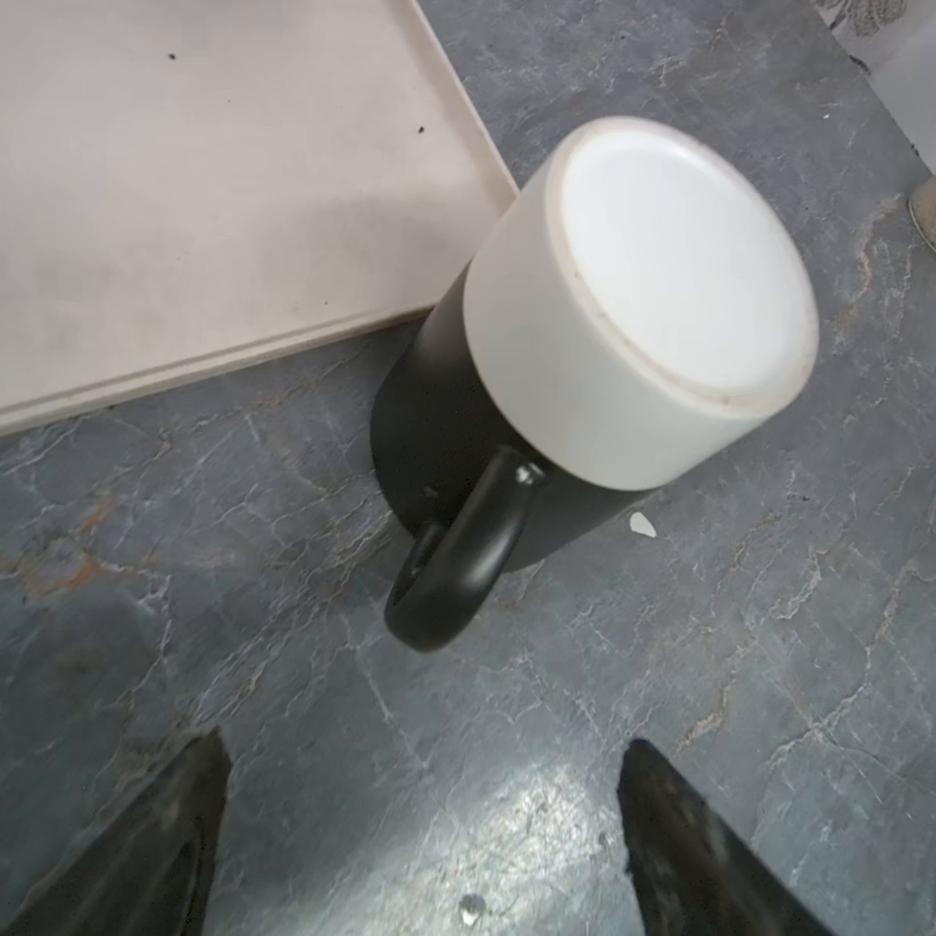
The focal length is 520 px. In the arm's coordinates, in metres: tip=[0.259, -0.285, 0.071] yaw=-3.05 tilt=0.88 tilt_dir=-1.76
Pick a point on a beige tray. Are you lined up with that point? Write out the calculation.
Beige tray: pixel (3, 212)
Going straight down, the gripper lands at: (347, 733)
Offset right in the picture: about -0.117 m
Offset up in the picture: about 0.141 m
Picture right, in the arm's axes = (cos(yaw), sin(yaw)) = (cos(-3.05), sin(-3.05)) = (-0.996, -0.091)
Picture up, in the arm's axes = (-sin(yaw), cos(yaw)) = (0.091, -0.996)
Move = offset right * picture right + offset up * picture up = -0.117 * (-0.996, -0.091) + 0.141 * (0.091, -0.996) = (0.129, -0.130) m
Goal = tip + move = (0.259, -0.285) + (0.129, -0.130) = (0.388, -0.415) m
Distance to move = sqrt(0.129^2 + (-0.130)^2) = 0.183 m
Lined up (within 0.02 m)? 0.183 >= 0.02, so no
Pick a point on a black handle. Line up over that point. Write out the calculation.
Black handle: pixel (455, 560)
Going straight down, the gripper lands at: (347, 733)
Offset right in the picture: about 0.009 m
Offset up in the picture: about 0.036 m
Picture right, in the arm's axes = (cos(yaw), sin(yaw)) = (cos(-3.05), sin(-3.05)) = (-0.996, -0.091)
Picture up, in the arm's axes = (-sin(yaw), cos(yaw)) = (0.091, -0.996)
Move = offset right * picture right + offset up * picture up = 0.009 * (-0.996, -0.091) + 0.036 * (0.091, -0.996) = (-0.006, -0.037) m
Goal = tip + move = (0.259, -0.285) + (-0.006, -0.037) = (0.253, -0.322) m
Distance to move = sqrt((-0.006)^2 + (-0.037)^2) = 0.037 m
Lined up before the move (within 0.02 m)? 0.037 >= 0.02, so no
